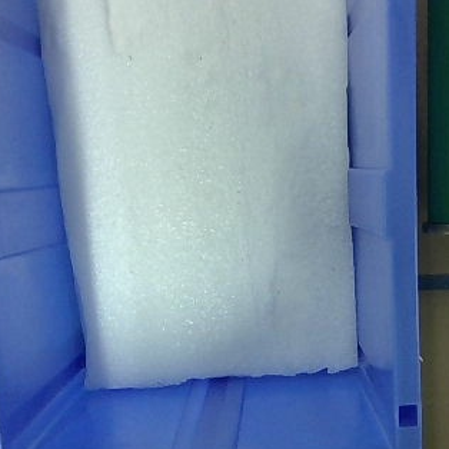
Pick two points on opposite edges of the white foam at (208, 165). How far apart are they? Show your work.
Physical size: about 16.7 cm
Edges: (60, 170), (348, 161)
Apparent size = sqrt((348 - 60)^2 + (170 - 161)^2) = 288 px
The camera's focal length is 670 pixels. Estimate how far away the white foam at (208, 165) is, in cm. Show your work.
Depth = focal length * physical size / apparent size = 670 * 16.7 / 288 = 38.9 cm
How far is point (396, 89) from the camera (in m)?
0.28
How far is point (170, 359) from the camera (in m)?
0.41
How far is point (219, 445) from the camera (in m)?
0.33
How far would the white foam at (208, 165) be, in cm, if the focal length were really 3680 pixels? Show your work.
Depth = focal length * physical size / apparent size = 3680 * 16.7 / 288 = 213.4 cm
